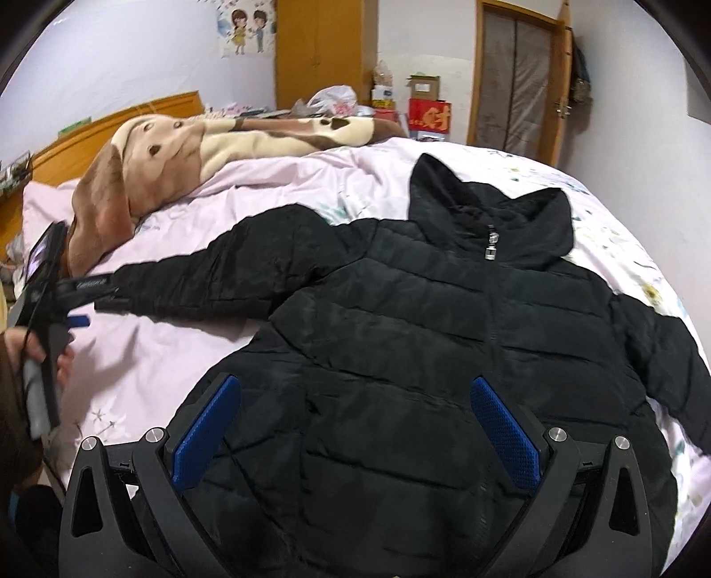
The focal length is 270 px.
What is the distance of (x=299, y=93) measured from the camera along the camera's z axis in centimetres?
185.9

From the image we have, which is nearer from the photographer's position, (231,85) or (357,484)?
(357,484)

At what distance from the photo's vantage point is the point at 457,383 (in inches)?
8.41

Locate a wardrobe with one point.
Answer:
(325, 49)

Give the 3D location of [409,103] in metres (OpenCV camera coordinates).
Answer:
(0.521, -1.813, 2.025)

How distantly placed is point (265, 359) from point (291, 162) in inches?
22.86

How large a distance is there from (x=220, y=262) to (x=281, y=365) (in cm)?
18.1

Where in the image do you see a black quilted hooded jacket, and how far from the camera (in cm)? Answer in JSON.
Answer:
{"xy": [421, 347], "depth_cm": 24.3}

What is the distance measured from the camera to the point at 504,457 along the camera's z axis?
0.07 m

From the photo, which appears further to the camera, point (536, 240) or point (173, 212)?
point (173, 212)

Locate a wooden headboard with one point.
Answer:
(111,120)

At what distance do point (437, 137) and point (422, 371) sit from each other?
8.571ft

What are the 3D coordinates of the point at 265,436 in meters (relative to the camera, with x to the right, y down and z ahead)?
(-0.064, 0.099, 0.175)

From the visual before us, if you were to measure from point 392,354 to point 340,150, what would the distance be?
2.568ft

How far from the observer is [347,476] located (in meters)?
0.16

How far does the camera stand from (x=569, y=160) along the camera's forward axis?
1.70 m

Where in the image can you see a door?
[519, 76]

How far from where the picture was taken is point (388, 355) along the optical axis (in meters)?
0.24

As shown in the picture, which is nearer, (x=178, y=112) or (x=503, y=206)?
(x=503, y=206)

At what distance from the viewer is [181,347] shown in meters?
0.28

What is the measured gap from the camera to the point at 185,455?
2.42 inches
